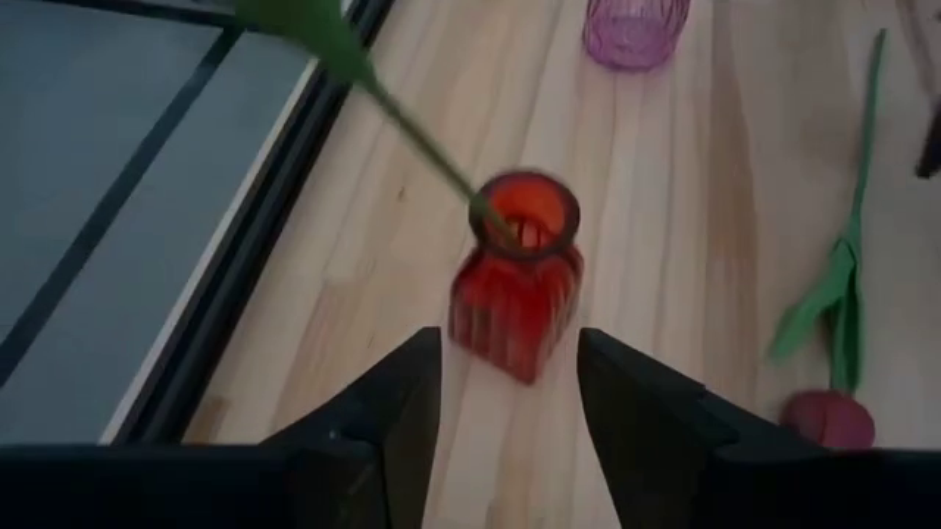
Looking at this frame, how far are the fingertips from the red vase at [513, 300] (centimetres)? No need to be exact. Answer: Approx. 8cm.
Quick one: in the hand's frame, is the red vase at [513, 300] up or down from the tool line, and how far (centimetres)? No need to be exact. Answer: Down by 2cm.
